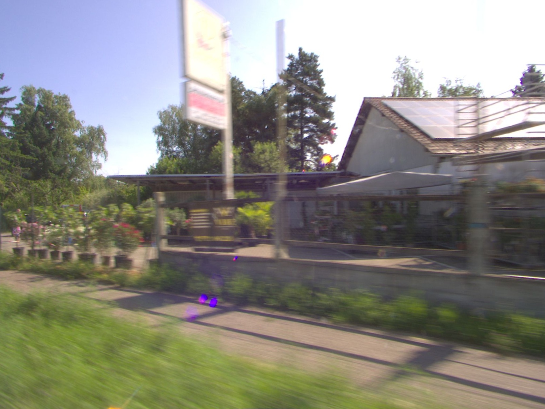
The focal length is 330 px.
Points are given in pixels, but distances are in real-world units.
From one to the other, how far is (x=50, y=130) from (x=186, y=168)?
1129 inches

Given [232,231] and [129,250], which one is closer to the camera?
[232,231]

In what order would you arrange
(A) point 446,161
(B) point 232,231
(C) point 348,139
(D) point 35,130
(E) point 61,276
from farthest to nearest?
1. (D) point 35,130
2. (C) point 348,139
3. (A) point 446,161
4. (E) point 61,276
5. (B) point 232,231

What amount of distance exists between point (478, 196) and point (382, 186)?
307 inches

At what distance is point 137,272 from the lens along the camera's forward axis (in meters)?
8.02

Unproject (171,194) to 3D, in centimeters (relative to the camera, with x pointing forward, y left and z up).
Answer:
(2214, 671, 63)

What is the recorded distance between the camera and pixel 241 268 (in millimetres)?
6358

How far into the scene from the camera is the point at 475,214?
4.49m

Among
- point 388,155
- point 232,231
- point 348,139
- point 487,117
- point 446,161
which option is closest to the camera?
point 487,117

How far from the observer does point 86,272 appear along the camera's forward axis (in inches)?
313

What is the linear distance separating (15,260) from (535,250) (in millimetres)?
15403

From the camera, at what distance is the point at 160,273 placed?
743 cm

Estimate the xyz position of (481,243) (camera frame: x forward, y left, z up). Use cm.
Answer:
(444, -275, -49)

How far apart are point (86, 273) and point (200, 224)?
3.21m

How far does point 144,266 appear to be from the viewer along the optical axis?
8049mm

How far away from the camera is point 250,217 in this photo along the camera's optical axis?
14.4 m

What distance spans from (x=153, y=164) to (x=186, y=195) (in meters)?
8.12

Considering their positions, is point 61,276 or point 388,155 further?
point 388,155

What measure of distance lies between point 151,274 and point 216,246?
1573mm

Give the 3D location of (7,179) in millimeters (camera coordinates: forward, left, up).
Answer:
(34064, 27368, 2443)

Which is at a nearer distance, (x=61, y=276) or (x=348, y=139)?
(x=61, y=276)

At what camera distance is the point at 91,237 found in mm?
9292

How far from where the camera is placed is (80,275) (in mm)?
8030
